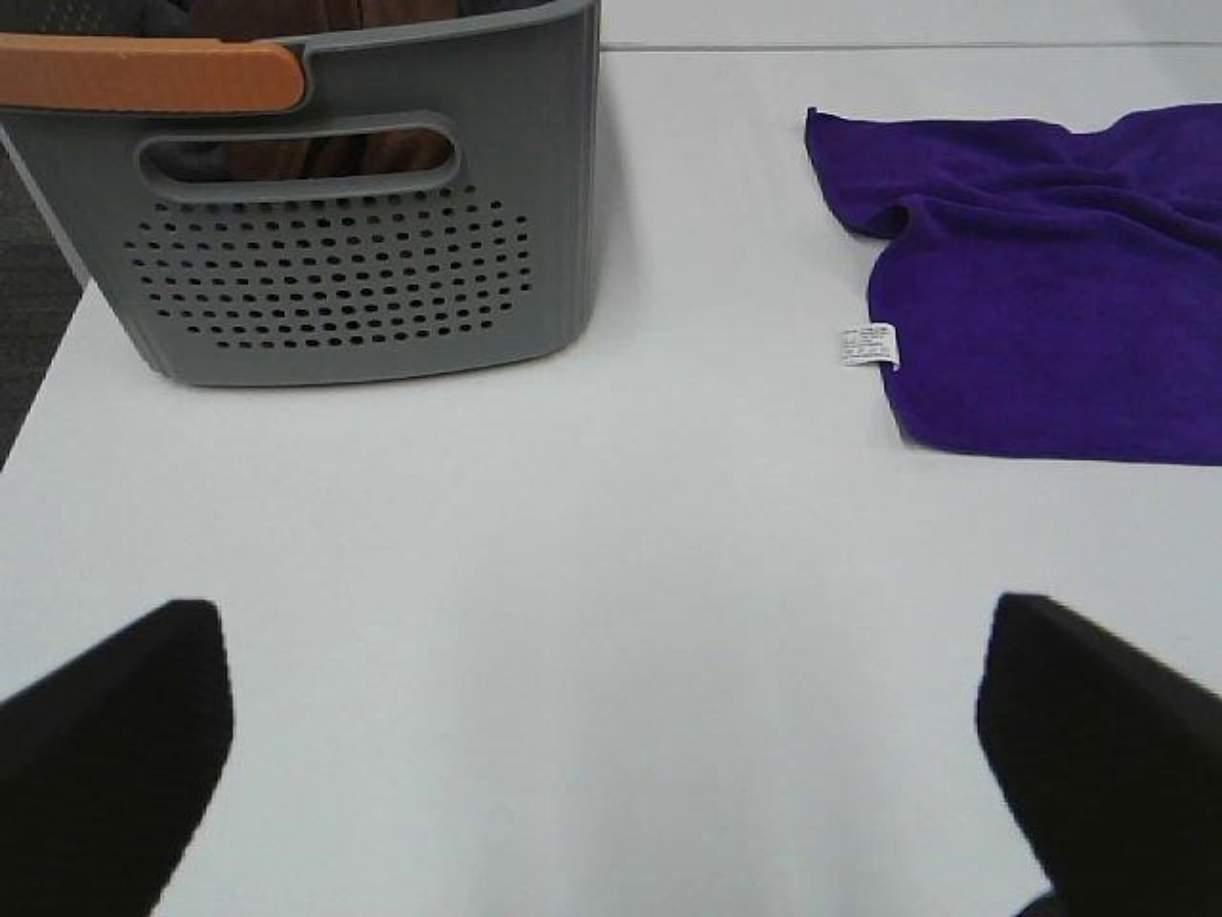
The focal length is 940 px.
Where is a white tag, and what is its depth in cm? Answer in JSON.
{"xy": [867, 342], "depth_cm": 50.1}
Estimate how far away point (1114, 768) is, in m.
0.10
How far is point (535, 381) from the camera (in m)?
0.49
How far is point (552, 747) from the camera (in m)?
0.36
